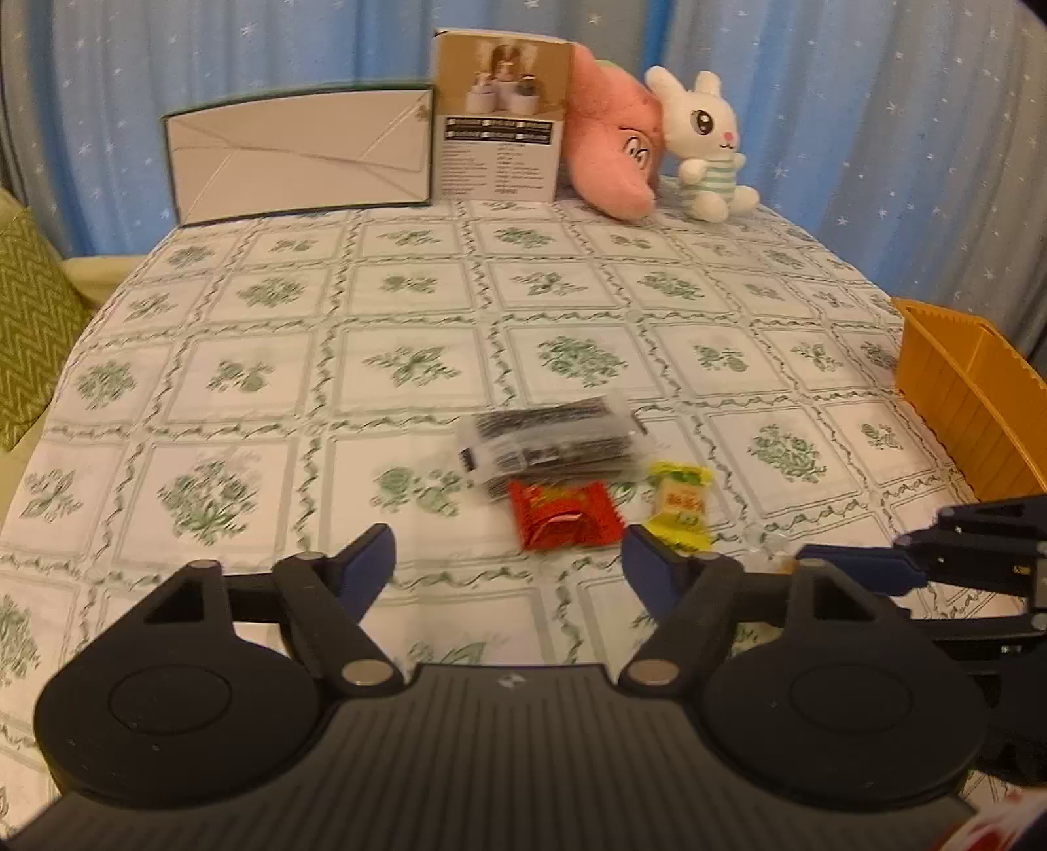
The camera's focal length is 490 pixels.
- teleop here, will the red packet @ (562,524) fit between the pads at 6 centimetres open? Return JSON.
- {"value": true}
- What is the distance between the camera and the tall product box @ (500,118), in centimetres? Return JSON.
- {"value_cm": 42.4}
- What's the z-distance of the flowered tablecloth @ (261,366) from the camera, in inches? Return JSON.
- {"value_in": 10.1}
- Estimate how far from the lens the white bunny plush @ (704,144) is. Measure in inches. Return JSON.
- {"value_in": 17.7}
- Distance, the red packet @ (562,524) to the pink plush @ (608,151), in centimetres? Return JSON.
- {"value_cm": 42.6}
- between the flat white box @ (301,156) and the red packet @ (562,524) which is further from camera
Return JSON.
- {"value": "flat white box"}
